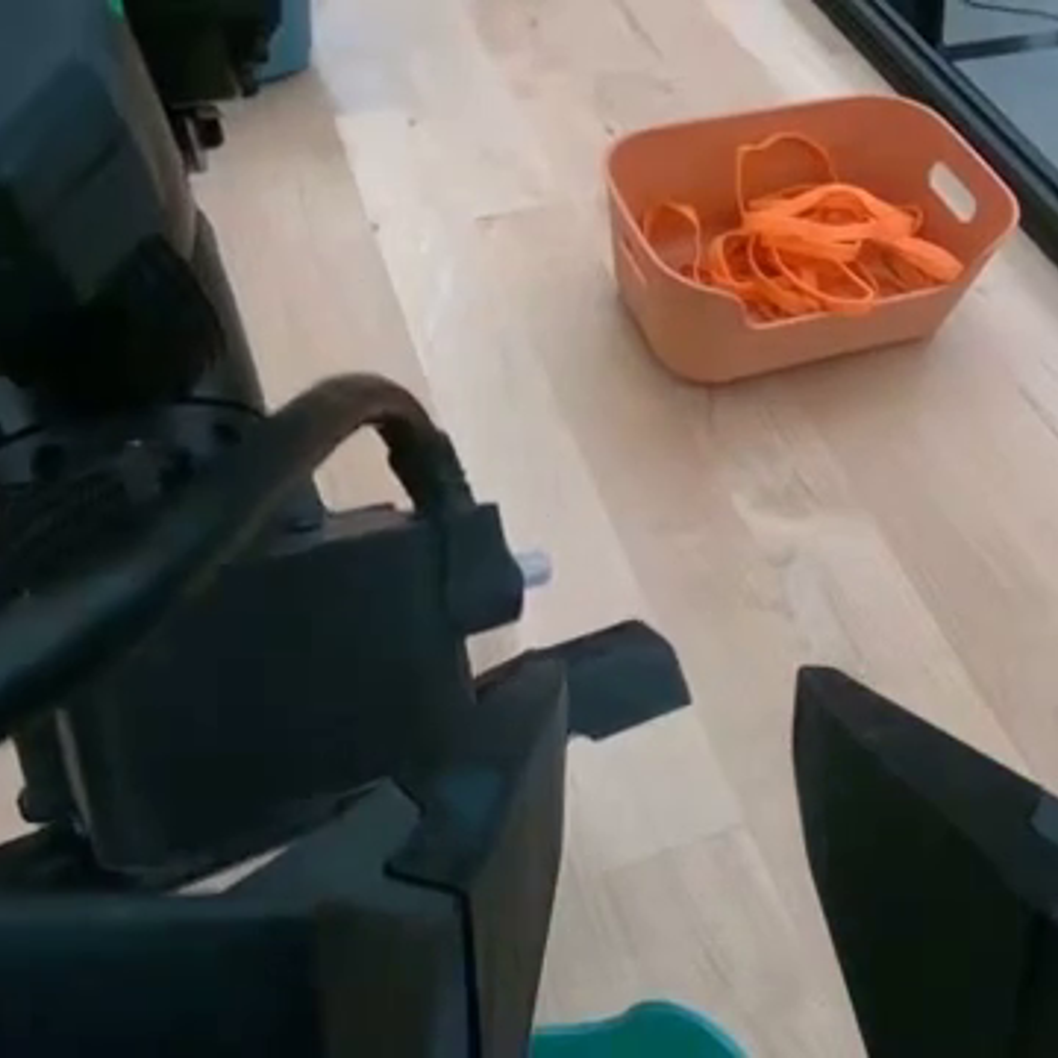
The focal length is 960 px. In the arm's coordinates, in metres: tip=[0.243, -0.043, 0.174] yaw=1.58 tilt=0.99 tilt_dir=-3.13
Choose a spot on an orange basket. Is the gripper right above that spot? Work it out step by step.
Orange basket: at (809, 227)
Spot straight below the gripper: (637, 1005)
Offset right in the image ≈ 0.073 m
Offset up in the image ≈ 0.277 m
Image right, in the arm's axes = (cos(yaw), sin(yaw)) = (cos(1.58), sin(1.58)) = (-0.009, 1.000)
Image up, in the arm's axes = (-sin(yaw), cos(yaw)) = (-1.000, -0.009)
Move = offset right · image right + offset up · image up = 0.073 · (-0.009, 1.000) + 0.277 · (-1.000, -0.009) = (-0.278, 0.071) m
New position = tip + move = (0.243, -0.043) + (-0.278, 0.071) = (-0.035, 0.028) m
Distance to move = √((-0.278)² + 0.071²) = 0.287 m
Lined up (within 0.02 m)? 0.287 ≥ 0.02, so no
